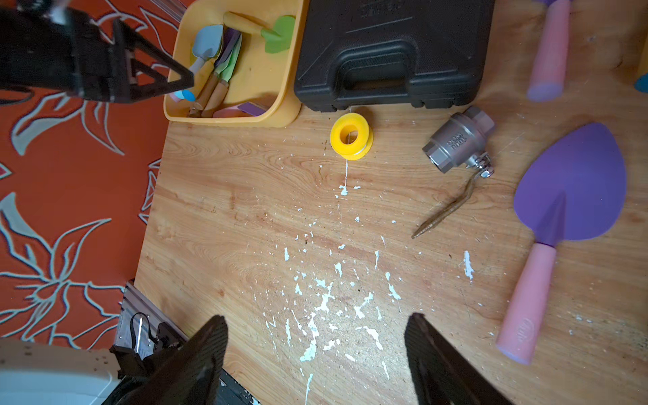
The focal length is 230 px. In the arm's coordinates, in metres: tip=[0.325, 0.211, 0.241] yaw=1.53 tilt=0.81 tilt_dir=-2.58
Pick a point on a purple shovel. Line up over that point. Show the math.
Purple shovel: at (572, 186)
Where the gripper would land: (409, 270)
Offset right in the picture ≈ 0.154 m
Offset up in the picture ≈ 0.084 m
Picture right, in the arm's axes = (cos(yaw), sin(yaw)) = (cos(1.53), sin(1.53)) = (0.041, 0.999)
Picture up, in the arm's axes = (-sin(yaw), cos(yaw)) = (-0.999, 0.041)
Move = offset right * picture right + offset up * picture up = 0.154 * (0.041, 0.999) + 0.084 * (-0.999, 0.041) = (-0.078, 0.157) m
Goal = tip + move = (0.325, 0.211) + (-0.078, 0.157) = (0.247, 0.368) m
Length of the move = sqrt((-0.078)^2 + 0.157^2) = 0.175 m
Lined up to begin with (within 0.02 m)? 0.175 >= 0.02, so no
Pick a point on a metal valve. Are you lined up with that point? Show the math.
Metal valve: at (459, 139)
Where the gripper would land: (409, 270)
Offset right in the picture ≈ 0.064 m
Offset up in the picture ≈ 0.133 m
Picture right, in the arm's axes = (cos(yaw), sin(yaw)) = (cos(1.53), sin(1.53)) = (0.041, 0.999)
Picture up, in the arm's axes = (-sin(yaw), cos(yaw)) = (-0.999, 0.041)
Move = offset right * picture right + offset up * picture up = 0.064 * (0.041, 0.999) + 0.133 * (-0.999, 0.041) = (-0.130, 0.069) m
Goal = tip + move = (0.325, 0.211) + (-0.130, 0.069) = (0.195, 0.280) m
Length of the move = sqrt((-0.130)^2 + 0.069^2) = 0.147 m
Lined up (within 0.02 m)? 0.147 >= 0.02, so no
